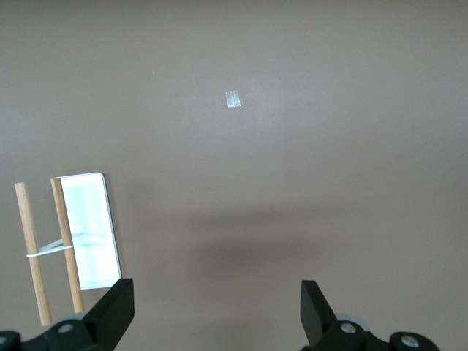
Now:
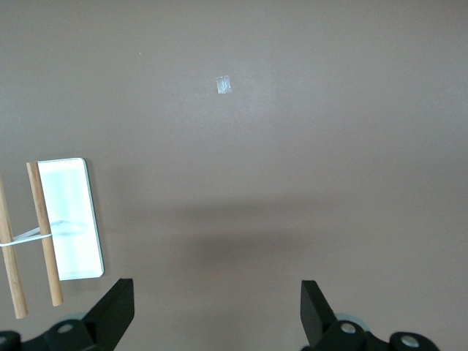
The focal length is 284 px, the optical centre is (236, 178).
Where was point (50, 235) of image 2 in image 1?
[71, 246]
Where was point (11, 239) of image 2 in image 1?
[37, 250]
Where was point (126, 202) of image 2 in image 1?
[142, 214]
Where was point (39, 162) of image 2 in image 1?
[62, 178]
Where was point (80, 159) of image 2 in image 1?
[99, 174]
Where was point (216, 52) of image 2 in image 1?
[225, 68]
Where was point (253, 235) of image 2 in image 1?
[265, 245]
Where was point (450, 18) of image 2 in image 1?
[456, 26]
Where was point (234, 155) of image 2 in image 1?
[244, 166]
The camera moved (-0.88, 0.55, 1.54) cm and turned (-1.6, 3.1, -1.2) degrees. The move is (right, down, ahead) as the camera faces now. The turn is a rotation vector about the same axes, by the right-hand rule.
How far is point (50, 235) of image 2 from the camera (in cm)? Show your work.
Match in image 1: (71, 246)
Lens distortion: small
Corrected for the turn = (71, 246) rotated by (1.6, -3.1, 1.2) degrees = (50, 236)
Shift in y = 236 - 235 = 1 px, too small to triangulate
Estimated depth ≈ 45.1 cm
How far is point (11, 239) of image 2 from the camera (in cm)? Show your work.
Match in image 1: (37, 250)
Lens distortion: small
Corrected for the turn = (37, 250) rotated by (1.6, -3.1, 1.2) degrees = (13, 240)
Shift in x = 13 - 11 = 2 px, too small to triangulate
Estimated depth ≈ 42.7 cm
